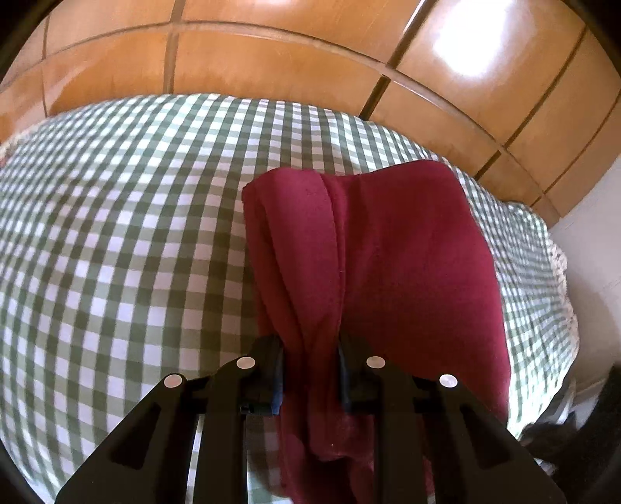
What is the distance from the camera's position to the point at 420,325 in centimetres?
13.8

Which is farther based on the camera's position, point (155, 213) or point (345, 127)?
point (345, 127)

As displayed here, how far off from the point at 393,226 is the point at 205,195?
179 millimetres

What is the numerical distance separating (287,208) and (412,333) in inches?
4.38

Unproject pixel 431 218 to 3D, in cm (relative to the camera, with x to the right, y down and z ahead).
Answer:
(9.8, -3.5, 17.9)

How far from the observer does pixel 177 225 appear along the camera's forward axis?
194mm

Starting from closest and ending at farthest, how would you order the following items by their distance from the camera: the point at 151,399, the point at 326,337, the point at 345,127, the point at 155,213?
the point at 151,399
the point at 326,337
the point at 155,213
the point at 345,127

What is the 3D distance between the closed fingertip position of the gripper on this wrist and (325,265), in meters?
0.034

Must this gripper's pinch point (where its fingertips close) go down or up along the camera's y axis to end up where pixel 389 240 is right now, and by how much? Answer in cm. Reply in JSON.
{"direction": "up", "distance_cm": 5.0}

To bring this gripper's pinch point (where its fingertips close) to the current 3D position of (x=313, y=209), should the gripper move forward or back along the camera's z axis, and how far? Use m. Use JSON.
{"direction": "forward", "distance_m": 0.027}

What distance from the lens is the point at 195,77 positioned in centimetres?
31.0

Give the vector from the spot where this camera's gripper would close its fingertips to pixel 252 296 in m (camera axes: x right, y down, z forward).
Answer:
(-0.047, -0.007, 0.056)

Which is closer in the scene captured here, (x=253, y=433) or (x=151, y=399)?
(x=151, y=399)

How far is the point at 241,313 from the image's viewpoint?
17.6 cm

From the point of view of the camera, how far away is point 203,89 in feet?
1.103

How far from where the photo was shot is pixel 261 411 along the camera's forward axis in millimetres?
70

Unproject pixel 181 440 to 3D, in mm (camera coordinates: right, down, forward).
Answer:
(-41, 56, 51)

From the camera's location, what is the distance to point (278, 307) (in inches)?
4.92

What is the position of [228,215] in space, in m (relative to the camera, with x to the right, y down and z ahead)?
(-0.079, -0.044, 0.217)

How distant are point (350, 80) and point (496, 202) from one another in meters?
0.481

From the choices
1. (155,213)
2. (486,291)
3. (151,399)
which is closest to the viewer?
(151,399)

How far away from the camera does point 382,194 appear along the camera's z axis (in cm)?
19.8

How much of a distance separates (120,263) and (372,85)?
0.484 m

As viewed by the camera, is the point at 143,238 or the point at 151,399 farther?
the point at 143,238

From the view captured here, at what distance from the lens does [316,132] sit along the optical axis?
0.335 metres

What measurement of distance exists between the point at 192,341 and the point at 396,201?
19.6cm
